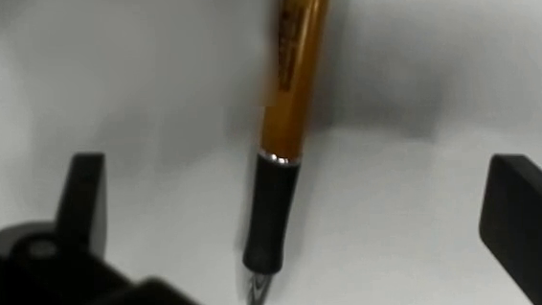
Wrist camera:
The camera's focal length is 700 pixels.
Q1. closest to cam between point (x=322, y=184) and the pen at pixel (x=304, y=33)?
A1. pen at pixel (x=304, y=33)

Q2. Quick one: depth of point (x=460, y=57)? Use inches. Digits only.
A2. 8

Q3. From where this photo was taken, how far away is point (x=337, y=0)? Use inches. Digits only.
A3. 8

Q4. Find the distance between point (x=449, y=80) and the camera. Use inches. Digits only.
A4. 8

Q5. What is the distance between the camera and point (x=6, y=118)? Use inches. Digits only.
A5. 8

Q6. what depth is point (x=266, y=282) at
Use inches. Digits only.
A6. 9

Q7. Please determine how far apart point (x=490, y=199) and point (x=322, y=184) are. Use inches. Digits only.
A7. 2

Q8. What is the depth value of point (x=490, y=199)? Use inches. Digits only.
A8. 7

